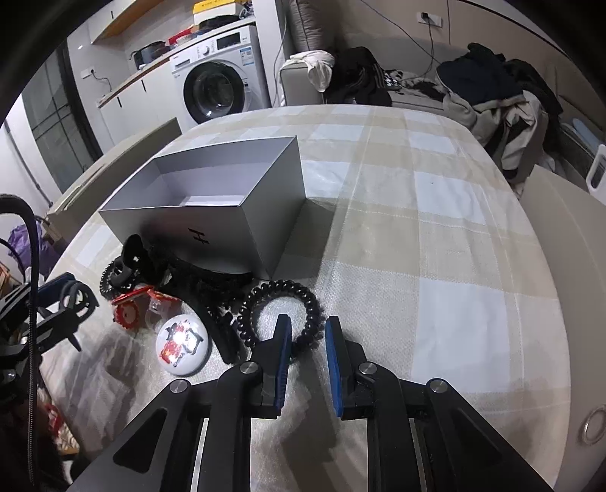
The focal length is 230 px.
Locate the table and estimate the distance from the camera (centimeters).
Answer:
(435,246), 16.2 centimeters

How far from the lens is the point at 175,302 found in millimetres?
153

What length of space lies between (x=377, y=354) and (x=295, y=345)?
0.154 ft

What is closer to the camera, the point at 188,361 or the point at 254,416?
the point at 254,416

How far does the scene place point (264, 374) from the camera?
0.253 ft

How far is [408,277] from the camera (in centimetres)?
14.9

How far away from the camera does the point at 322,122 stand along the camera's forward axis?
36.5 cm

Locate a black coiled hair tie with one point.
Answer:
(280, 310)

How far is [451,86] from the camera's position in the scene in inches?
27.22

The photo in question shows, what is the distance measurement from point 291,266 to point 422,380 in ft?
0.38

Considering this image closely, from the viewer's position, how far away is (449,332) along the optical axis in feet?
0.39

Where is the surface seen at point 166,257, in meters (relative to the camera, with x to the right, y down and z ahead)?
(-0.107, -0.003, 0.151)

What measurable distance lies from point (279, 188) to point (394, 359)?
0.13m

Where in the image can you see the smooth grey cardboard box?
(212, 204)

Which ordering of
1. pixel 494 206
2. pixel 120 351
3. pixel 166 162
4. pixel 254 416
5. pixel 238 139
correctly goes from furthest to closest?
pixel 238 139, pixel 166 162, pixel 494 206, pixel 120 351, pixel 254 416

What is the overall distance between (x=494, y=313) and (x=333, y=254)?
12.6 centimetres

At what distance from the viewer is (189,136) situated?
1.489 feet

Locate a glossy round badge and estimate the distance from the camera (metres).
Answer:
[183,344], 0.129 metres

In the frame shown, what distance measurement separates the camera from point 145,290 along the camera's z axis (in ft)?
0.46

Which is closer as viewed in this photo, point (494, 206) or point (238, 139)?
point (494, 206)

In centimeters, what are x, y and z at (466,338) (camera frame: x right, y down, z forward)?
(9.7, 4.7, 11.5)
